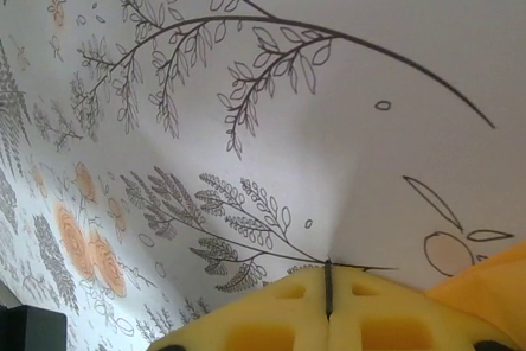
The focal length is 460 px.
If the end effector should aim straight at the paper at pixel <244, 57>, what in-plane move is needed in centimeters? Reply in plain English.
Answer: 1.7 cm to the left and 4.2 cm up to line up with the paper at pixel <244, 57>.
How far forward along the gripper's pointing direction does the paper at pixel <244, 57> sit relative to the gripper's fingertips in centimeters? Answer in a sentence.
Answer: I'd say 2.1 cm.
